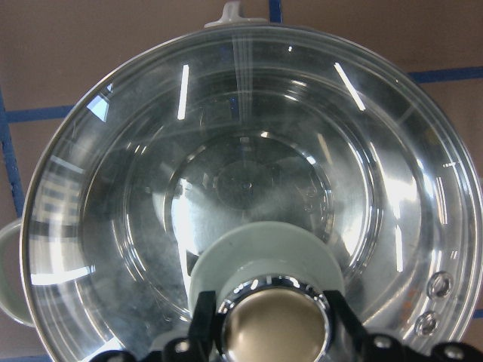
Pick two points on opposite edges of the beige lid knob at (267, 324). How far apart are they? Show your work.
Actual size ≈ 3.8 cm
Endpoints: (226, 324), (328, 324)
Apparent size = 328 - 226 = 102 px
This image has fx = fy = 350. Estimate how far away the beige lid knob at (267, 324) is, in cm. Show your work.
Distance from the camera = focal length · actual size / apparent size = 350 · 3.8 / 102 = 13.0 cm
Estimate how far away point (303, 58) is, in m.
0.179
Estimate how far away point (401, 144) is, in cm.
20.4
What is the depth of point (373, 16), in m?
0.286
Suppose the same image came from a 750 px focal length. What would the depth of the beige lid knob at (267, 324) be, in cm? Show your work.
Distance from the camera = focal length · actual size / apparent size = 750 · 3.8 / 102 = 27.9 cm
